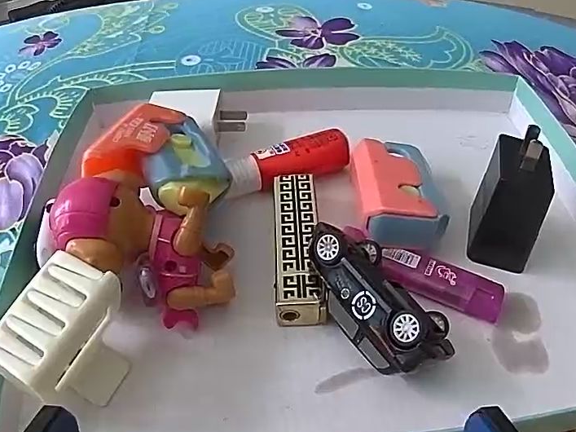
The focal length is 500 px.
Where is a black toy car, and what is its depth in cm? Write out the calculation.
Position in the image: (380, 301)
Endpoints: (341, 331), (393, 282)
Size in the image = √((393 − 341)² + (331 − 282)²) = 71 px
Physical size ≈ 2.7 cm
Distance from the camera = focal length × physical size / size in the image = 500 × 2.7 / 71 = 19.0 cm
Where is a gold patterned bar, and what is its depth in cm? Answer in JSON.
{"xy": [296, 248], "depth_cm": 21.5}
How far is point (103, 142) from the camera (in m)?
0.200
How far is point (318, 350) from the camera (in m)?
0.201
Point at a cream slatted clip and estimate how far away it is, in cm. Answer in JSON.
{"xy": [54, 325], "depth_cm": 15.9}
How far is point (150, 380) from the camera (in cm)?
19.4
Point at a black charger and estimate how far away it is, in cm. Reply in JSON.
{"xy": [511, 203], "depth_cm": 19.5}
